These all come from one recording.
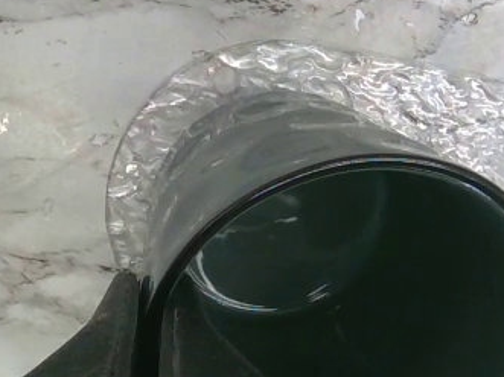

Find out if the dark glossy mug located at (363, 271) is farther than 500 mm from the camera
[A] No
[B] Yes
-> [A]
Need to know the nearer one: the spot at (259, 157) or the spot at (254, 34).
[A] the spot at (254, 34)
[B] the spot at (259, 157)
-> [B]
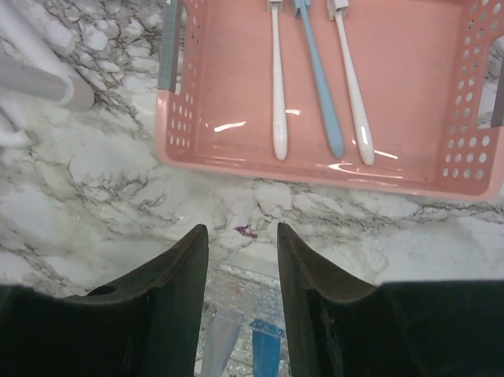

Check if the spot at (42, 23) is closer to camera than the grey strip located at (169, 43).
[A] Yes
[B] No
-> [B]
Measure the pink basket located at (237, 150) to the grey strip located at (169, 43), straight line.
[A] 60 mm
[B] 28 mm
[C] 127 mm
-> [C]
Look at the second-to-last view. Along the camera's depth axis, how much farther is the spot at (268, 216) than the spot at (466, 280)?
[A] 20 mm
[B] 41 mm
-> [B]
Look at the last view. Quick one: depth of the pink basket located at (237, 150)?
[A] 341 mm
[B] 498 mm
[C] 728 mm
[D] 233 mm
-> [A]
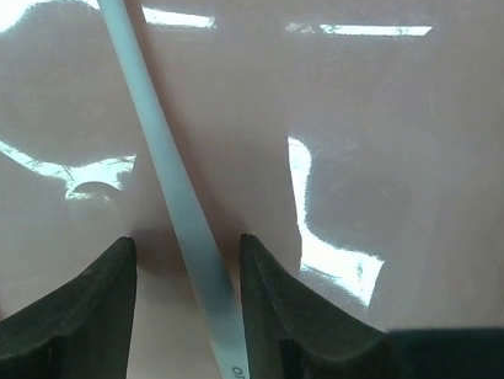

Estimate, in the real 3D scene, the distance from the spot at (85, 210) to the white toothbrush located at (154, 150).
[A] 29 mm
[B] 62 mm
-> [A]
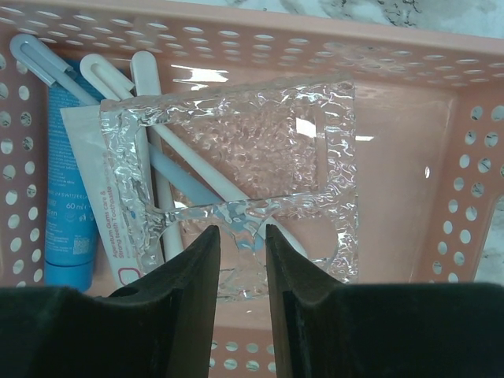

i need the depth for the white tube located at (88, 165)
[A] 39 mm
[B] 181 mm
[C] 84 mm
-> [B]
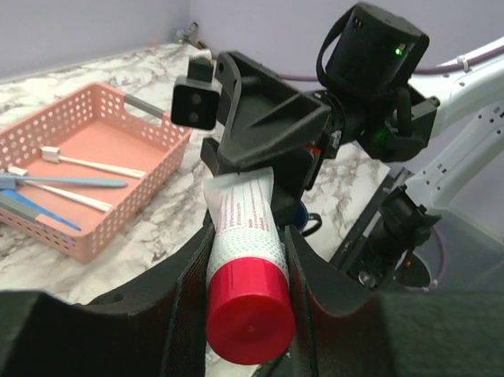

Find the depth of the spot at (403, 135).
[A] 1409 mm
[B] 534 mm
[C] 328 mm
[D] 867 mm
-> [C]
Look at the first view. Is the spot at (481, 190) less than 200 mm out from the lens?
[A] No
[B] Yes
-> [B]
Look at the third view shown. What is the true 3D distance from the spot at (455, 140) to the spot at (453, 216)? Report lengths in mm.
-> 23 mm
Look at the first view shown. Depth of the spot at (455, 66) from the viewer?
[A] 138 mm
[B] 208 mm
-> [B]
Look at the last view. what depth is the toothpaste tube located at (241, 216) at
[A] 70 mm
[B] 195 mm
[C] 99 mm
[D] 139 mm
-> [D]
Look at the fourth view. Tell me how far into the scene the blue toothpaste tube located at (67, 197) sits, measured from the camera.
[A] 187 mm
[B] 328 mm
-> [A]
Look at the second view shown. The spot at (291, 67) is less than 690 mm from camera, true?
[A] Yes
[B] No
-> [A]
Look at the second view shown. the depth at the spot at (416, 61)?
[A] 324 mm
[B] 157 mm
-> [A]
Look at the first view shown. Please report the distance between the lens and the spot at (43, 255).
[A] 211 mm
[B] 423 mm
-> [A]
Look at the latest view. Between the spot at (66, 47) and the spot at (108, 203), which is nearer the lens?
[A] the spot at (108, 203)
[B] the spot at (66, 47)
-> [A]
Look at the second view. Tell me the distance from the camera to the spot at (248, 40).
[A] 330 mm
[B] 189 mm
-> [A]
